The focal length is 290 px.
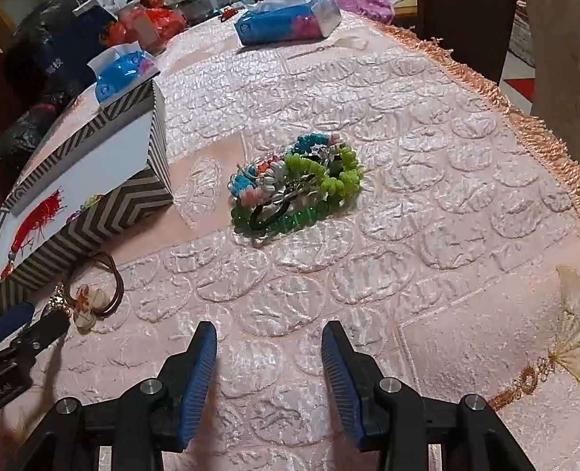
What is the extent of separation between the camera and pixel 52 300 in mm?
174

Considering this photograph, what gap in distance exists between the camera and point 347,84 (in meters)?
0.242

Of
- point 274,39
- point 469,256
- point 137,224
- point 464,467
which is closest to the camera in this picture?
point 464,467

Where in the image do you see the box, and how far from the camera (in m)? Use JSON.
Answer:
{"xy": [96, 213], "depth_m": 0.179}

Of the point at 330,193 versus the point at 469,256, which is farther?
the point at 330,193

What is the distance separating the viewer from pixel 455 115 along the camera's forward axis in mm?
185

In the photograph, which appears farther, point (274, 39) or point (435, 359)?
point (274, 39)

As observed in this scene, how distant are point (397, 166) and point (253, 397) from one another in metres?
0.151

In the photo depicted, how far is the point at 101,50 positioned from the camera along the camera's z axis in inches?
25.51

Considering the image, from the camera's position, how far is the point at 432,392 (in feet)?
0.320

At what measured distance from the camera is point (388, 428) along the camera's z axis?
6.2 cm

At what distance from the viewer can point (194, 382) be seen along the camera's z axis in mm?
80

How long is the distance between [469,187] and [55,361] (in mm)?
304

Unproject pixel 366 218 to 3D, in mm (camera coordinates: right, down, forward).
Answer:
(41, -9, 155)

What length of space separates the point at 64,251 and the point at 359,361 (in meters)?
0.229

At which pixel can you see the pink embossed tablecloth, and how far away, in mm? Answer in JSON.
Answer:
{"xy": [405, 250], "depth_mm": 138}

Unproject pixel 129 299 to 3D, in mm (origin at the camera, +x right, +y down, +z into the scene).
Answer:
(-102, 40, 165)

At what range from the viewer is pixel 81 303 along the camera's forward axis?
0.168 metres

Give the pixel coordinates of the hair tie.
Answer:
[96,292]

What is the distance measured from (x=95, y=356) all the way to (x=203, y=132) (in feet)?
0.686
